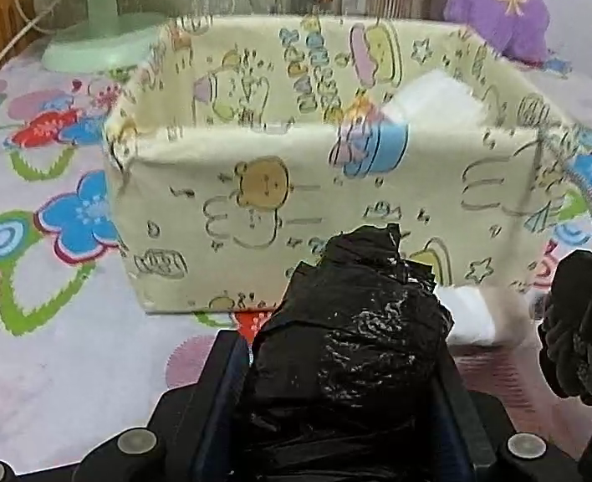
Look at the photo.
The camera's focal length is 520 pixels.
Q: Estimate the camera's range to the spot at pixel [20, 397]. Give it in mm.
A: 200 mm
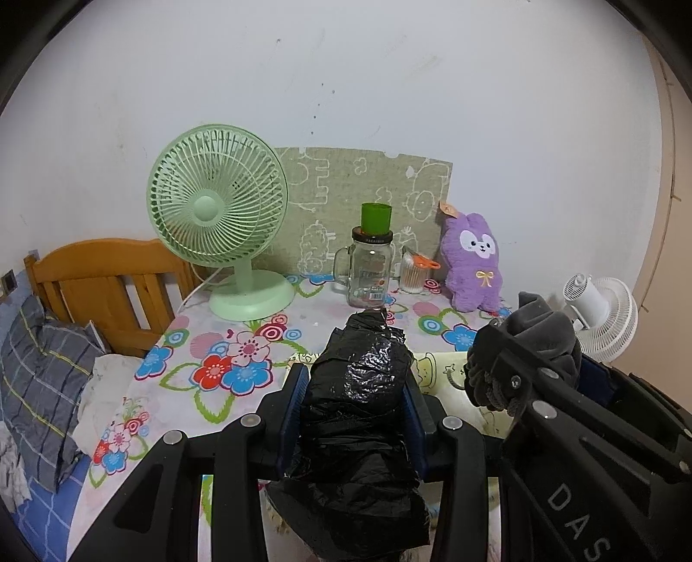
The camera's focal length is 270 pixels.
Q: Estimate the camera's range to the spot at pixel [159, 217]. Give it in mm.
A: 305 mm
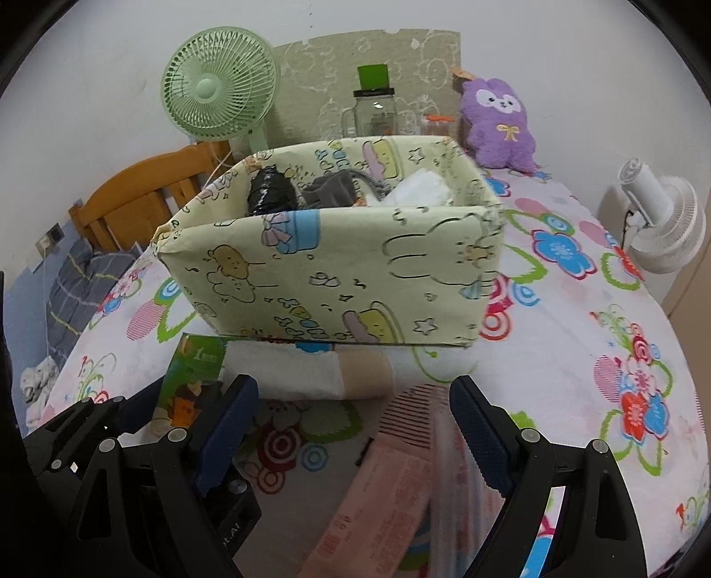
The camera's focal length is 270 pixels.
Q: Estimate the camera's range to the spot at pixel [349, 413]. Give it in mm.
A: 149 mm
